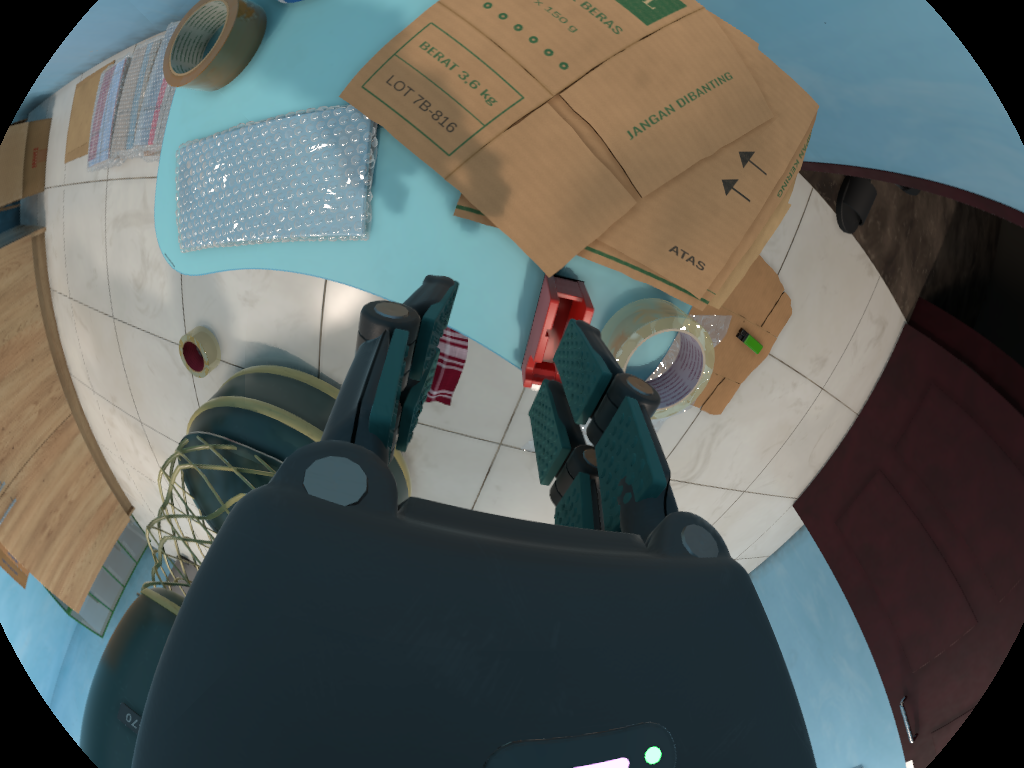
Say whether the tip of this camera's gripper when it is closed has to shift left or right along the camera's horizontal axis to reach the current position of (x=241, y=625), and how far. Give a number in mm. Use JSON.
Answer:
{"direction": "left", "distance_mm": 17}

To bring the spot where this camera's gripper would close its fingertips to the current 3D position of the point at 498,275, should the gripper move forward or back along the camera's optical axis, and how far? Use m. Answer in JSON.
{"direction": "forward", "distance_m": 0.142}

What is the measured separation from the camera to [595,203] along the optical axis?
0.691 feet

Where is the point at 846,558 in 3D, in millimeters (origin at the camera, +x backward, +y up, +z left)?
(-624, -578, -1108)

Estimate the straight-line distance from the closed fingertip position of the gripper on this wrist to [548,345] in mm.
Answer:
175

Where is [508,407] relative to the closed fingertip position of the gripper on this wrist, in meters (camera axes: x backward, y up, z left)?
(-0.529, -0.050, 0.001)

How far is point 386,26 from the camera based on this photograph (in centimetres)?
14.9

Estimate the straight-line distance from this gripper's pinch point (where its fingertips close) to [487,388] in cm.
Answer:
50.7

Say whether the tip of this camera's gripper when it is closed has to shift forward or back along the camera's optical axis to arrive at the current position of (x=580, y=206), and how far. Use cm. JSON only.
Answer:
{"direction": "forward", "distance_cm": 8.3}

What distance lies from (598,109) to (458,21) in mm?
121

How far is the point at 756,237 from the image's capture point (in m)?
0.219

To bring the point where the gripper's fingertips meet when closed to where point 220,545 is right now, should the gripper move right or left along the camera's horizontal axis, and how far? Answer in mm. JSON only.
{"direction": "left", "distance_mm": 23}

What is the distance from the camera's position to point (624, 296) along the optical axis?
28.2 cm

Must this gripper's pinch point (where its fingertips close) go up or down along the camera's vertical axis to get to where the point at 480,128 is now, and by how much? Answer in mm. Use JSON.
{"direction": "up", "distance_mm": 167}

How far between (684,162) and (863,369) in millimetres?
1053

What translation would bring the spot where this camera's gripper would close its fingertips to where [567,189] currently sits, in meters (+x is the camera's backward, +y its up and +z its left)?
(-0.077, 0.130, -0.044)

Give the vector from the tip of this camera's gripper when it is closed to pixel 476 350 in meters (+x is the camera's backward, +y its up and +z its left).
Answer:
(-0.464, 0.054, 0.056)

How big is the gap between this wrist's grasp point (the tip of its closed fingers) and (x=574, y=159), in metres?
0.170

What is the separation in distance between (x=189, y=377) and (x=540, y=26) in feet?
3.228

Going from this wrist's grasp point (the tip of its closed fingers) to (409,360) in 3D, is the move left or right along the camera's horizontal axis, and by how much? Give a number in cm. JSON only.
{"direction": "left", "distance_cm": 2.1}
